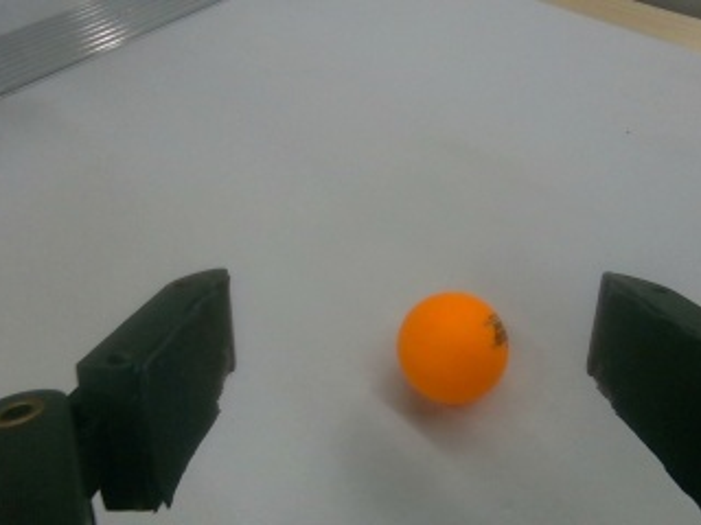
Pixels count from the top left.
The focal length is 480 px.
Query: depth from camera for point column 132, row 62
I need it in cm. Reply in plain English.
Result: About 36.1 cm.
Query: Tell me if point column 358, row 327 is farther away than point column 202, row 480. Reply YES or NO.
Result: YES
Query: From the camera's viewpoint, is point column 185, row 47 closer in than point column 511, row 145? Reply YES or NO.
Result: NO
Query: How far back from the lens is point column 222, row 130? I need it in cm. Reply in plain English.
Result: Somewhere near 30.3 cm.
